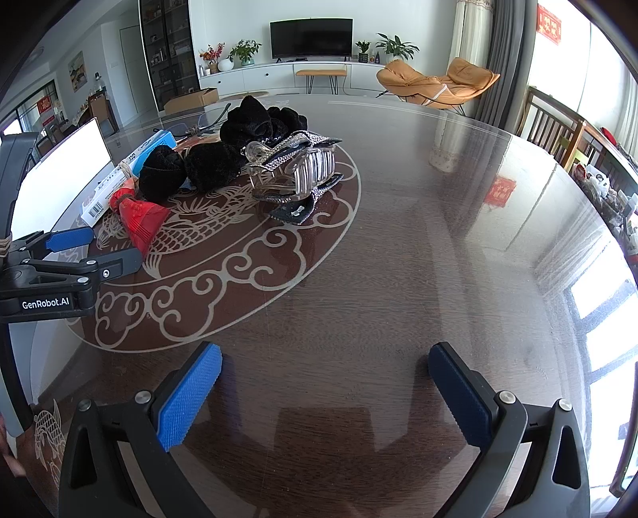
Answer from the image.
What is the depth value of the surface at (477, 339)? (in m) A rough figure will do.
0.12 m

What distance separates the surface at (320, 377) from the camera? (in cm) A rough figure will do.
12 cm

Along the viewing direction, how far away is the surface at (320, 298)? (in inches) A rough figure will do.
6 in

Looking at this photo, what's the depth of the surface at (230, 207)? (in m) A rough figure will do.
0.20 m

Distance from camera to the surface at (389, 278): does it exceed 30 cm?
no

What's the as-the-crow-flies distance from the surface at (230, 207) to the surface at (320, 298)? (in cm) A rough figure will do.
12 cm

